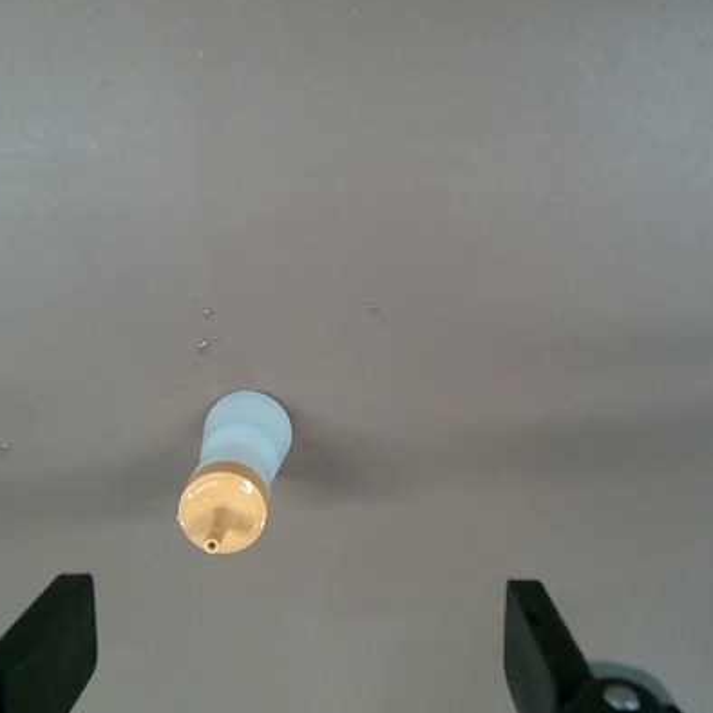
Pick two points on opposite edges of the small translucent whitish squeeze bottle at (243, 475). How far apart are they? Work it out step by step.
True size ≈ 4.6 cm
Endpoints: (200, 462), (271, 484)
Size in pixels = √((271 - 200)² + (484 - 462)²) = 74 px
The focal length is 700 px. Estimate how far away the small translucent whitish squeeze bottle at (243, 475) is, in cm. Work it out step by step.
Depth = focal length × true size / size in pixels = 700 × 4.6 / 74 = 43.5 cm
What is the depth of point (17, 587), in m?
0.598
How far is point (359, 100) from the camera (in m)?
0.528
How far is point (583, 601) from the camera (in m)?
0.606
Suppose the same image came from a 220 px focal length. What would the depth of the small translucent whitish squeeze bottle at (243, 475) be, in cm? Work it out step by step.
Depth = focal length × true size / size in pixels = 220 × 4.6 / 74 = 13.7 cm
